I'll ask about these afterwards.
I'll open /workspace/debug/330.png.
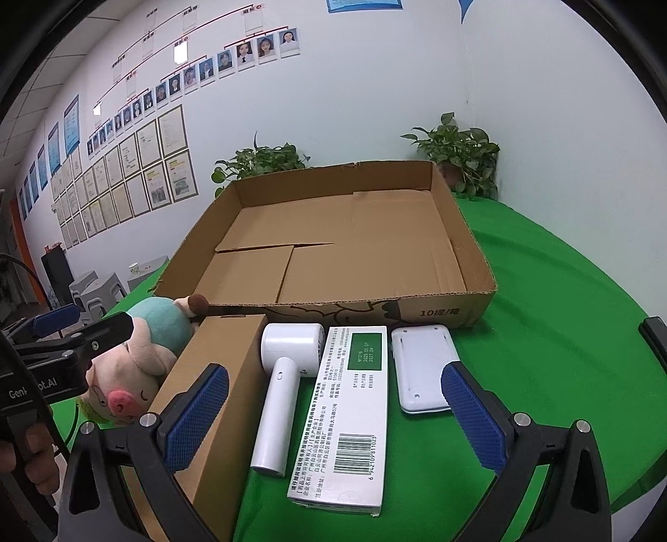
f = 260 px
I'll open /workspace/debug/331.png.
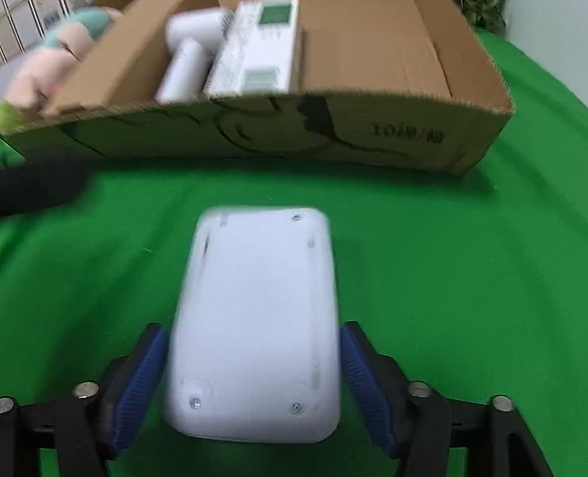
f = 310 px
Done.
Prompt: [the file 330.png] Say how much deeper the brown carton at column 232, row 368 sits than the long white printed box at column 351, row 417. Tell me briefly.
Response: I'd say 3 cm.

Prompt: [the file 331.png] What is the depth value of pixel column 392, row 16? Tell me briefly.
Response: Around 29 cm.

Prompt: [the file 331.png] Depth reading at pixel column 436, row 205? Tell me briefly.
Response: The depth is 19 cm.

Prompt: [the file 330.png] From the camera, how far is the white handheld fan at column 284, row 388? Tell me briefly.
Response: 22 cm, roughly.

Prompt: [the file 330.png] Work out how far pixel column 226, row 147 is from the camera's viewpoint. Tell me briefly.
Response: Roughly 126 cm.

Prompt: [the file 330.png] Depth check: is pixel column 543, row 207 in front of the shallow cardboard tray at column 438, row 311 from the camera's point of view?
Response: no

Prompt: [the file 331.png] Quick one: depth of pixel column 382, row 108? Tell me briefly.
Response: Its depth is about 15 cm.

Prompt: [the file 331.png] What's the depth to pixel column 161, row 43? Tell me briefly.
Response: About 23 cm.

